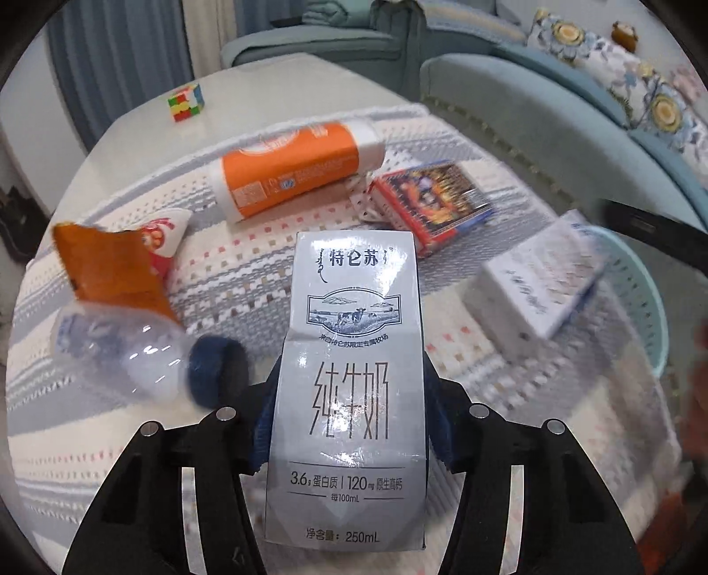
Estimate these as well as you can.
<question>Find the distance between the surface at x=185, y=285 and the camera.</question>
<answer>16.9 cm</answer>
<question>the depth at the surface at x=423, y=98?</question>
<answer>89.2 cm</answer>
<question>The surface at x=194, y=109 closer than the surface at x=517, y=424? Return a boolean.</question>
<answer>false</answer>
